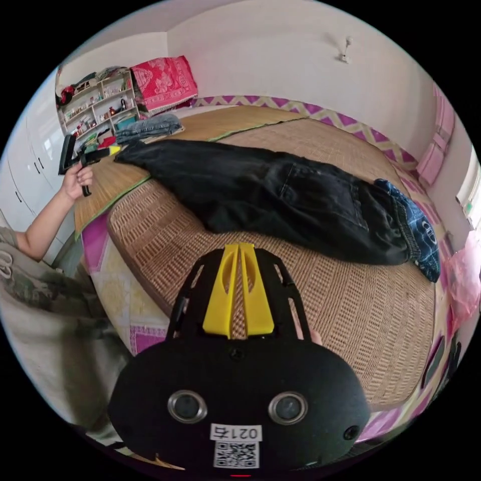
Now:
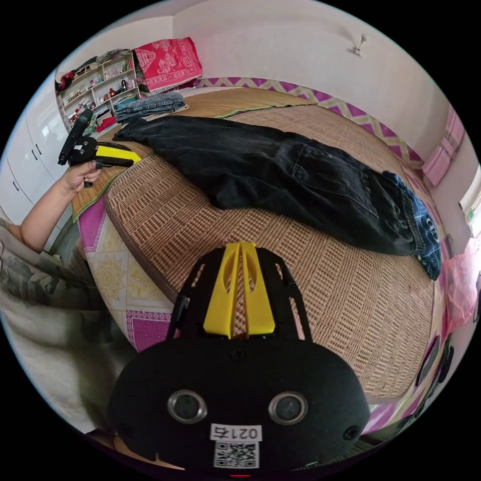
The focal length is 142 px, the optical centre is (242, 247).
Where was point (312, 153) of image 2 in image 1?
[301, 172]
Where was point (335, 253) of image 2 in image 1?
[325, 270]
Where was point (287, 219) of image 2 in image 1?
[277, 240]
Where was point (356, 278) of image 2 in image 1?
[348, 292]
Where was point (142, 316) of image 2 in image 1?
[144, 331]
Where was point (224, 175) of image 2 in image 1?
[216, 201]
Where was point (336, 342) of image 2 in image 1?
hidden
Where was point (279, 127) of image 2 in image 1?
[270, 146]
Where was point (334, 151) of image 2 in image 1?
[324, 166]
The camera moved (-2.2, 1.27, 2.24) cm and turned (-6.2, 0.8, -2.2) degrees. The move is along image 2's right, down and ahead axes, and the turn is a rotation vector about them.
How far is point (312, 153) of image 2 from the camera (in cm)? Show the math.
Same point in image 1: (301, 172)
Lens distortion: too large to triangulate
Estimated depth ≈ 36.0 cm
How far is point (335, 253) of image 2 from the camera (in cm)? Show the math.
Same point in image 1: (325, 270)
Lens distortion: too large to triangulate
Estimated depth ≈ 27.0 cm
